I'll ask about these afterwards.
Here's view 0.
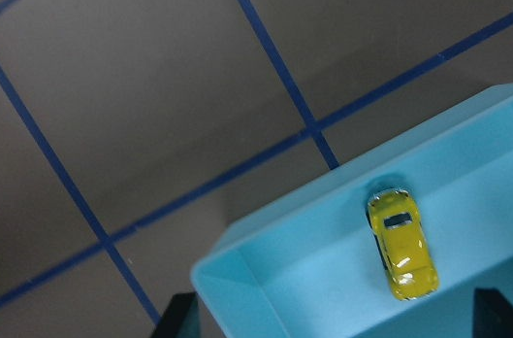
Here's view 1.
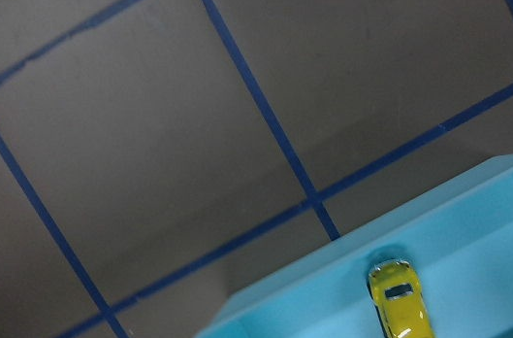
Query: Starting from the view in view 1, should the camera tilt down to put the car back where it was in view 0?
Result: yes
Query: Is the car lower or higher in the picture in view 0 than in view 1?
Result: higher
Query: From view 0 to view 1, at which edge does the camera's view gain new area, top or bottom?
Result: top
